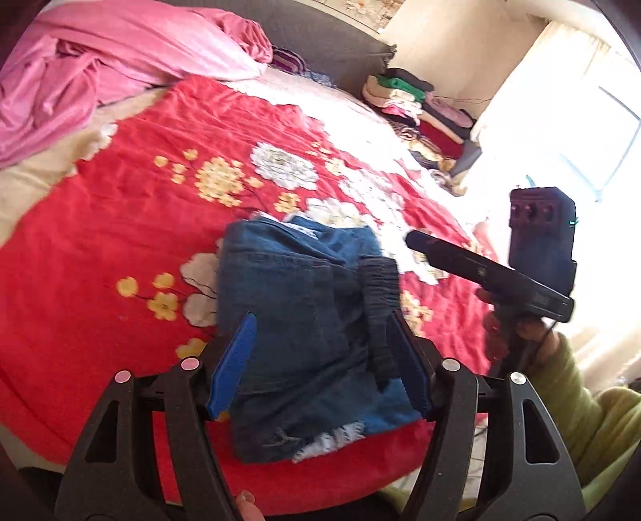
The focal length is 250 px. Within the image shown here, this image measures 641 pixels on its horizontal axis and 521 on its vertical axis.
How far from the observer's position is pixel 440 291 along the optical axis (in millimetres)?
353

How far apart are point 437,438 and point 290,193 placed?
1.045 feet

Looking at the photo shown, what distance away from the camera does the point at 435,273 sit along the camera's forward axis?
1.270ft

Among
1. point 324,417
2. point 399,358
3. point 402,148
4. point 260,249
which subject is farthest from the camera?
point 402,148

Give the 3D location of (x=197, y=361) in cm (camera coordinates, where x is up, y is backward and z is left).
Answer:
(-3.6, -7.1, 4.2)

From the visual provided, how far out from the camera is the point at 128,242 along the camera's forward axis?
0.173 m

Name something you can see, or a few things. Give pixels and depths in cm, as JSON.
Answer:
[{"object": "folded blue pants", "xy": [297, 305], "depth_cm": 16.9}, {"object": "red flowered blanket", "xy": [120, 225], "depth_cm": 17.9}]

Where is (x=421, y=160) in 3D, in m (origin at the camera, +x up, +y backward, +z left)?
(0.742, -1.704, -0.787)

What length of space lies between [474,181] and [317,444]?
1901mm

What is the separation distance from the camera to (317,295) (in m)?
0.177

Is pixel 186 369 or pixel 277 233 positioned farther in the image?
pixel 277 233

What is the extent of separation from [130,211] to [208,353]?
0.205 m

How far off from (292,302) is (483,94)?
2632 millimetres

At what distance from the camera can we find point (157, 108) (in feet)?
1.058

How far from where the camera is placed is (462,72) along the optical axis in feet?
5.721

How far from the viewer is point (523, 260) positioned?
0.175 m

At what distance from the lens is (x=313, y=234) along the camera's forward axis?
0.248 m

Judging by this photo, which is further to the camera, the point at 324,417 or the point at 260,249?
the point at 260,249
